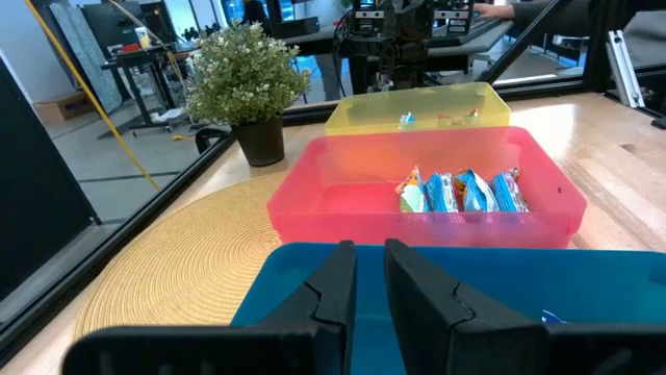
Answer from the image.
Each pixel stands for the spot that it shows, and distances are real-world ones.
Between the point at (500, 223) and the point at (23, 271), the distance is 2.333 metres.
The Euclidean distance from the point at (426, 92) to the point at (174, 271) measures 0.487 metres.
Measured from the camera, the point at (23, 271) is 1.741 metres away.
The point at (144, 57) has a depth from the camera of 3.590 metres.
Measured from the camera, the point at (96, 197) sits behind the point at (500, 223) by 2.393 metres.
